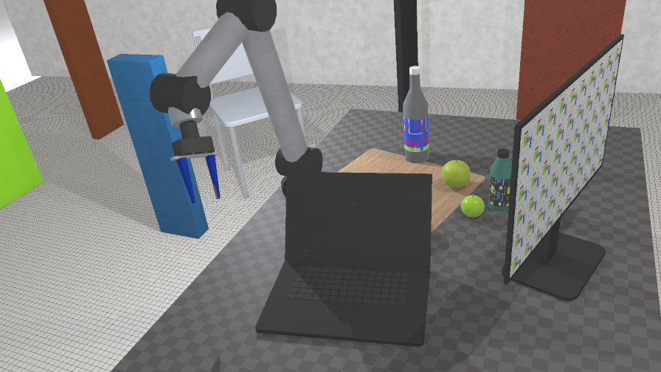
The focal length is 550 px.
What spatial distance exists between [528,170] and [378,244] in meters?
0.454

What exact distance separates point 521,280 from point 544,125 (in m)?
0.412

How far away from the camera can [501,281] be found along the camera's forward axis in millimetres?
1241

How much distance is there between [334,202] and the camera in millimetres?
1343

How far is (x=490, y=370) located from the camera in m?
1.036

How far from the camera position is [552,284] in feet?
3.941

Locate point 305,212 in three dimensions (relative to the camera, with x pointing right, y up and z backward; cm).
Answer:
(-6.1, -6.6, -136.0)

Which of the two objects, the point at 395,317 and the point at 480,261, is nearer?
the point at 395,317

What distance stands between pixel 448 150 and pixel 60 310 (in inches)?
70.42

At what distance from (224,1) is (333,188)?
50.9 centimetres

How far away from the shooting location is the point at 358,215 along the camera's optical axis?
4.363ft

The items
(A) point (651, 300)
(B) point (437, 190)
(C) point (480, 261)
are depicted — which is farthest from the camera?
(B) point (437, 190)

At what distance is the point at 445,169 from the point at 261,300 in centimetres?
65.3

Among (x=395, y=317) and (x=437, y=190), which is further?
(x=437, y=190)

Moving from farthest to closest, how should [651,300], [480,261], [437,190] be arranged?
[437,190] > [480,261] > [651,300]

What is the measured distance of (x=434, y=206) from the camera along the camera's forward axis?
5.017 ft

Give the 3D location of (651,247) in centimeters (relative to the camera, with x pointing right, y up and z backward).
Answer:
(74.9, -14.4, -128.7)

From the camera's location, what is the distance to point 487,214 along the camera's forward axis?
147.0cm

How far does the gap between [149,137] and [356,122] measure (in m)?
1.032

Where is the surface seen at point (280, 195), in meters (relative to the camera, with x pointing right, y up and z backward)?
(-0.150, -0.030, -1.664)

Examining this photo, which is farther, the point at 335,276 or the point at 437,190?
the point at 437,190

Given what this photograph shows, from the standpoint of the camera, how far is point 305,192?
136.0cm

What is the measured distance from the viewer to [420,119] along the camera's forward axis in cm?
167.5
